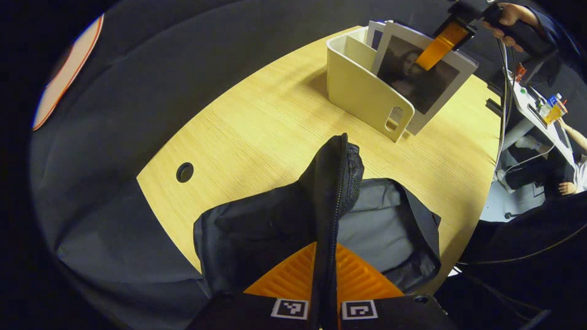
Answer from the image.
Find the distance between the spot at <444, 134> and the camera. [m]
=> 0.408
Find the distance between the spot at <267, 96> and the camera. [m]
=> 0.509
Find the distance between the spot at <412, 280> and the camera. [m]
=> 0.240
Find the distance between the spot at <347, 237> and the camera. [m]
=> 0.302
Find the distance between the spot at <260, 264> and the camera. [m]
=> 0.280
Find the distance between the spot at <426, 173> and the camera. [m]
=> 0.366
